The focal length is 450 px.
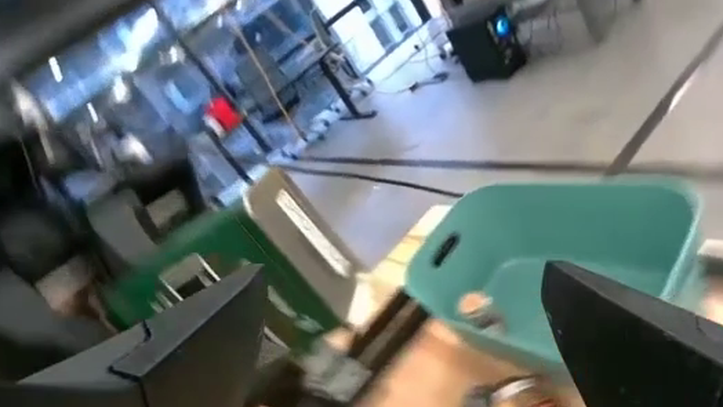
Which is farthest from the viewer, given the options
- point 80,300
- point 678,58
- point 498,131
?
point 498,131

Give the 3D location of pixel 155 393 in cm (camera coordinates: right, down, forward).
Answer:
(-2.8, 2.6, 6.1)

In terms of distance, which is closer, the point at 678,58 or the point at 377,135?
the point at 678,58

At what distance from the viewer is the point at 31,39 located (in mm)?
3488

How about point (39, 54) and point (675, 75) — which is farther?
point (39, 54)

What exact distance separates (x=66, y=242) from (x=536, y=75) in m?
3.40

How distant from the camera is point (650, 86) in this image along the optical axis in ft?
7.49

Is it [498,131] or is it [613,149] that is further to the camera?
[498,131]

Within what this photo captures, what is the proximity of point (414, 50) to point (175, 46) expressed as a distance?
239.4 cm

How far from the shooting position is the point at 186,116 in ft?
13.25

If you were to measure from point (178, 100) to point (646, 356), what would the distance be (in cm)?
434.5

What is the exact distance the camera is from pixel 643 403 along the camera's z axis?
7.3cm

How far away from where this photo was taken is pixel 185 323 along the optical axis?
0.07 m

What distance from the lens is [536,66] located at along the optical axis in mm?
3278

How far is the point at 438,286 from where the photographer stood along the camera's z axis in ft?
1.83

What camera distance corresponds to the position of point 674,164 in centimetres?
178.1

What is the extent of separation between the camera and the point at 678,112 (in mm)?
2019

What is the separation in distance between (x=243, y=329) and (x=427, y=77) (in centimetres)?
448.3

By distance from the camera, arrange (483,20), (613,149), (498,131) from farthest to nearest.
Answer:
1. (483,20)
2. (498,131)
3. (613,149)

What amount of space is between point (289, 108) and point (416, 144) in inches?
61.51

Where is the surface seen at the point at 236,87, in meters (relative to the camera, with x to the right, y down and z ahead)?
(-1.140, -1.060, 4.163)

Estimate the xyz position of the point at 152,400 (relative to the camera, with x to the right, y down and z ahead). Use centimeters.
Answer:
(-2.8, 2.7, 6.1)

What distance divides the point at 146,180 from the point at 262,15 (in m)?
4.36
